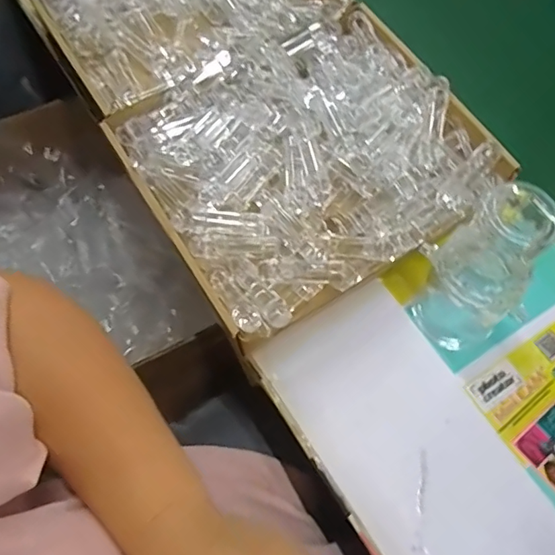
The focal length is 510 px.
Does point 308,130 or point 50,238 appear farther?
point 50,238

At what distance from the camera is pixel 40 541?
253 millimetres

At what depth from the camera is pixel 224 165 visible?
1.635ft

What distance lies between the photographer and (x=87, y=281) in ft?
2.38

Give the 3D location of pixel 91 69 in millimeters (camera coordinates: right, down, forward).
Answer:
(-210, -235, 617)

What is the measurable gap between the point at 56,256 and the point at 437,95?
54.0 centimetres

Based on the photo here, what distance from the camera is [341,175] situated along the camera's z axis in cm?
52.3

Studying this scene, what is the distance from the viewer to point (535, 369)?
1.461 feet

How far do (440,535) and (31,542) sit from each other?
0.30m

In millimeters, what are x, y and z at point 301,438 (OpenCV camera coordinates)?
(22, 143, 439)

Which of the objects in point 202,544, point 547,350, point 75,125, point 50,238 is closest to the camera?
point 202,544

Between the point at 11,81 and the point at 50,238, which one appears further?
the point at 11,81

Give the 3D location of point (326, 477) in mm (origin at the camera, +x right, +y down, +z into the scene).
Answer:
(43, 172, 422)

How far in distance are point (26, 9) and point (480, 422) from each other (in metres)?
0.74

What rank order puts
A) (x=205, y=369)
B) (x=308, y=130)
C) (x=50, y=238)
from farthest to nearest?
(x=50, y=238) > (x=205, y=369) > (x=308, y=130)

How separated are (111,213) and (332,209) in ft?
1.25

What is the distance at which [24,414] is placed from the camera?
294 millimetres

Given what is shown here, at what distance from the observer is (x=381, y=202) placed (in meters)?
0.48

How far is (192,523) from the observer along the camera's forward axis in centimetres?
27.3

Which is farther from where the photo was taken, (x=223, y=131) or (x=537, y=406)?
(x=223, y=131)

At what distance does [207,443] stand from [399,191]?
1.092 feet

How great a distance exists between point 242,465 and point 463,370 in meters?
0.26

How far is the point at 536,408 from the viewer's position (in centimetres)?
43.2
